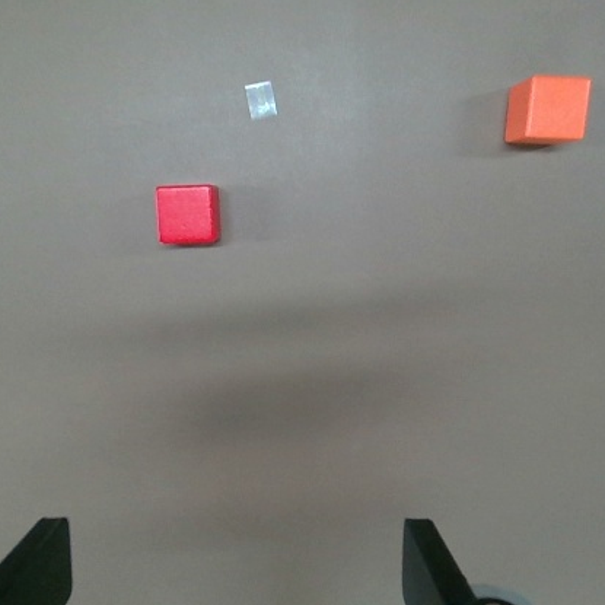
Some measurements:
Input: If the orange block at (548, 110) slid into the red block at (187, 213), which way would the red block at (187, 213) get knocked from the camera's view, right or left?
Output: left
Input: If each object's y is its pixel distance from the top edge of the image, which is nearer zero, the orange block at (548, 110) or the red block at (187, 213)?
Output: the orange block
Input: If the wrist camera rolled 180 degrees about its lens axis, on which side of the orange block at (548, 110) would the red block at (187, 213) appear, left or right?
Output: right
